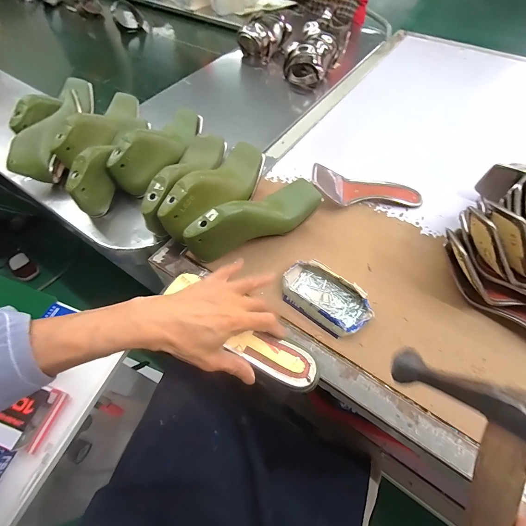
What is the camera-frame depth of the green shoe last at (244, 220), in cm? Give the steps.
Edges: (185, 244), (321, 193)
Physical size parallel to the image plane ~ 23.6 cm
Size in pixels = sqrt((321 - 185)**2 + (244 - 193)**2) = 145 px
Focal length ~ 280 px
Depth = focal length * physical size / size in pixels = 280 * 23.6 / 145 = 45.6 cm
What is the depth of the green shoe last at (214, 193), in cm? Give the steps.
Edges: (161, 223), (263, 157)
Physical size parallel to the image plane ~ 21.6 cm
Size in pixels = sqrt((263 - 161)**2 + (223 - 157)**2) = 121 px
Depth = focal length * physical size / size in pixels = 280 * 21.6 / 121 = 50.0 cm
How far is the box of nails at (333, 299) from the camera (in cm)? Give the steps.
Edges: (287, 269), (365, 324)
Physical size parallel to the image plane ~ 14.4 cm
Size in pixels = sqrt((365 - 287)**2 + (324 - 269)**2) = 95 px
Depth = focal length * physical size / size in pixels = 280 * 14.4 / 95 = 42.4 cm
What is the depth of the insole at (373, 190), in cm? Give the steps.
Edges: (312, 178), (420, 205)
Physical size parallel to the image plane ~ 21.2 cm
Size in pixels = sqrt((420 - 312)**2 + (205 - 178)**2) = 111 px
Depth = focal length * physical size / size in pixels = 280 * 21.2 / 111 = 53.5 cm
